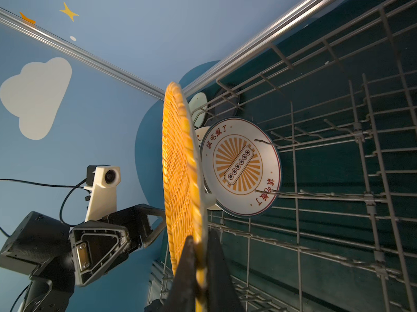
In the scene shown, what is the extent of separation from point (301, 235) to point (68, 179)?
740mm

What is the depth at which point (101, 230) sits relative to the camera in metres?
0.219

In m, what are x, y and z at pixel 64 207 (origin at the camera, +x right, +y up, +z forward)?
(-0.517, -0.174, 0.605)

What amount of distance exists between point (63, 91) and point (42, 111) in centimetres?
10.0

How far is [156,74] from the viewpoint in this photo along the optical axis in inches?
29.20

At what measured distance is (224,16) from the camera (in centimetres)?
47.5

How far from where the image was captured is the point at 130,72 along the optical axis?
0.754m

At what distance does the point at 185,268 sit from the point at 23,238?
0.300 meters

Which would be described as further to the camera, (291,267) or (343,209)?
(291,267)

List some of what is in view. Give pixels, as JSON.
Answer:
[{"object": "black plate", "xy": [226, 105]}]

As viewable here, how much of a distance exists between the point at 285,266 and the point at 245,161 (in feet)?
0.698

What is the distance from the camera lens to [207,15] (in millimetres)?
476

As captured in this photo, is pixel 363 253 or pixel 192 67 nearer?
pixel 363 253

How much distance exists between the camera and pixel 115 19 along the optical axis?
0.508 meters

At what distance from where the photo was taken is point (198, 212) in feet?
0.266

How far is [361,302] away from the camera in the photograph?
0.984 feet

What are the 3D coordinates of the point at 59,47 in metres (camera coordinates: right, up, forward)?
(-0.574, 0.390, 0.604)

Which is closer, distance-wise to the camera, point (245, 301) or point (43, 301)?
point (43, 301)
